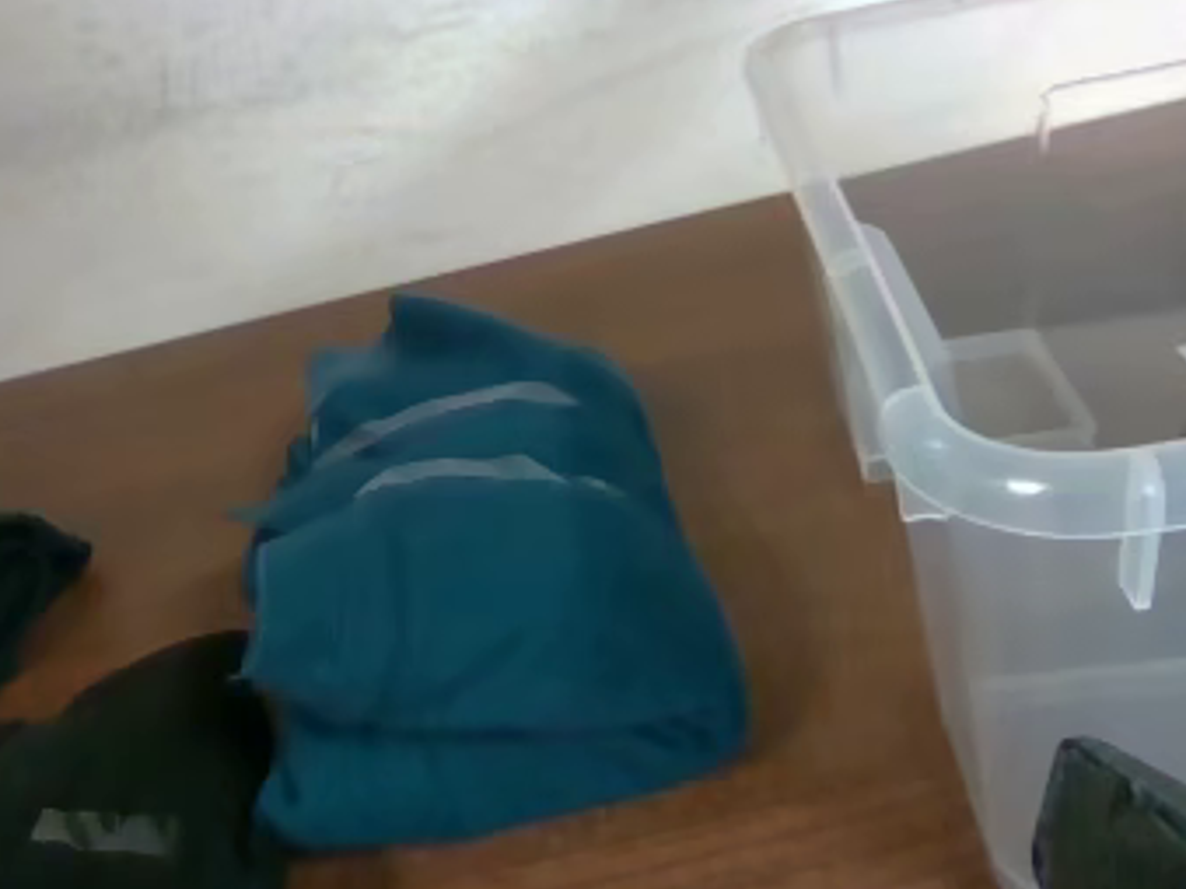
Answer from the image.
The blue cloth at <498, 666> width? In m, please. Something like 0.114 m.
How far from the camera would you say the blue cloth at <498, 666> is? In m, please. It's roughly 0.277 m from the lens.
